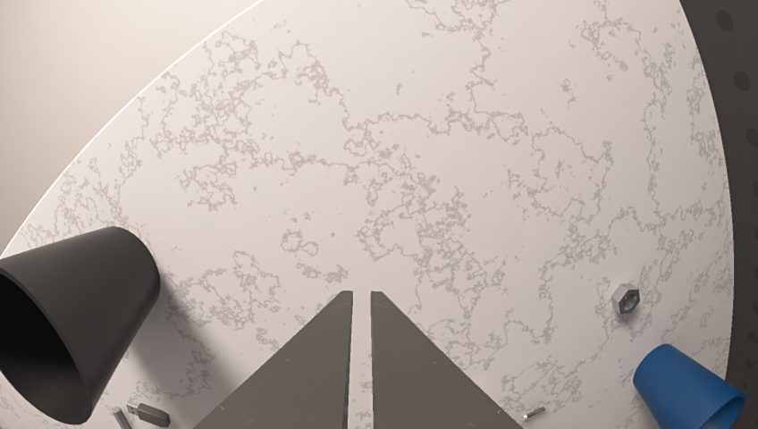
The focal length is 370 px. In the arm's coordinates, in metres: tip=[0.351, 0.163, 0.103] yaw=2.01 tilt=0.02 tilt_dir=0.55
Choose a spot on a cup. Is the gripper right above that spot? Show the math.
Cup: pixel (83, 309)
Where the gripper would land: (363, 210)
Error right in the image ≈ -0.123 m
Error up in the image ≈ -0.026 m
Image right, in the arm's axes = (cos(yaw), sin(yaw)) = (cos(2.01), sin(2.01)) = (-0.425, 0.905)
Image up, in the arm's axes = (-sin(yaw), cos(yaw)) = (-0.905, -0.425)
Move = error right · image right + error up · image up = -0.123 · (-0.425, 0.905) + (-0.026) · (-0.905, -0.425) = (0.076, -0.100) m
New position = tip + move = (0.351, 0.163) + (0.076, -0.100) = (0.427, 0.063) m
Length of the move = √(0.076² + (-0.100)²) = 0.126 m
Lined up (within 0.02 m)? 0.126 ≥ 0.02, so no
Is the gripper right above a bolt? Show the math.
Bolt: pixel (532, 414)
Where the gripper would land: (363, 210)
Error right in the image ≈ 0.134 m
Error up in the image ≈ -0.161 m
Image right, in the arm's axes = (cos(yaw), sin(yaw)) = (cos(2.01), sin(2.01)) = (-0.425, 0.905)
Image up, in the arm's axes = (-sin(yaw), cos(yaw)) = (-0.905, -0.425)
Move = error right · image right + error up · image up = 0.134 · (-0.425, 0.905) + (-0.161) · (-0.905, -0.425) = (0.089, 0.190) m
New position = tip + move = (0.351, 0.163) + (0.089, 0.190) = (0.440, 0.353) m
Length of the move = √(0.089² + 0.190²) = 0.210 m
Lined up (within 0.02 m)? 0.210 ≥ 0.02, so no
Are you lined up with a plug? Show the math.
Plug: pixel (149, 414)
Where the gripper would land: (363, 210)
Error right in the image ≈ -0.172 m
Error up in the image ≈ -0.172 m
Image right, in the arm's axes = (cos(yaw), sin(yaw)) = (cos(2.01), sin(2.01)) = (-0.425, 0.905)
Image up, in the arm's axes = (-sin(yaw), cos(yaw)) = (-0.905, -0.425)
Move = error right · image right + error up · image up = -0.172 · (-0.425, 0.905) + (-0.172) · (-0.905, -0.425) = (0.229, -0.083) m
New position = tip + move = (0.351, 0.163) + (0.229, -0.083) = (0.580, 0.080) m
Length of the move = √(0.229² + (-0.083)²) = 0.244 m
Lined up (within 0.02 m)? 0.244 ≥ 0.02, so no
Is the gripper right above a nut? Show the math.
Nut: pixel (628, 302)
Where the gripper would land: (363, 210)
Error right in the image ≈ 0.191 m
Error up in the image ≈ -0.063 m
Image right, in the arm's axes = (cos(yaw), sin(yaw)) = (cos(2.01), sin(2.01)) = (-0.425, 0.905)
Image up, in the arm's axes = (-sin(yaw), cos(yaw)) = (-0.905, -0.425)
Move = error right · image right + error up · image up = 0.191 · (-0.425, 0.905) + (-0.063) · (-0.905, -0.425) = (-0.024, 0.200) m
New position = tip + move = (0.351, 0.163) + (-0.024, 0.200) = (0.327, 0.363) m
Length of the move = √((-0.024)² + 0.200²) = 0.201 m
Lined up (within 0.02 m)? 0.201 ≥ 0.02, so no
